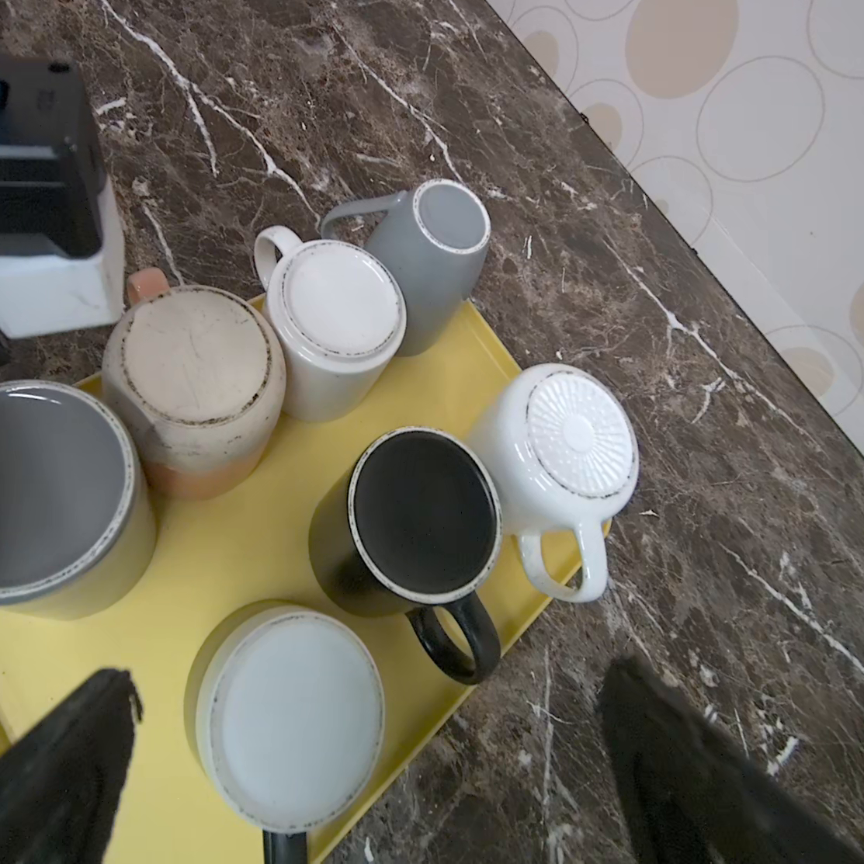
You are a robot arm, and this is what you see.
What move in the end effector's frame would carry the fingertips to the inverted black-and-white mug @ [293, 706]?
Shift 2.6 centimetres to the left, 10.1 centimetres down and 6.5 centimetres forward.

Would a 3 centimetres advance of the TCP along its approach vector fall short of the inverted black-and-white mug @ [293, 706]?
yes

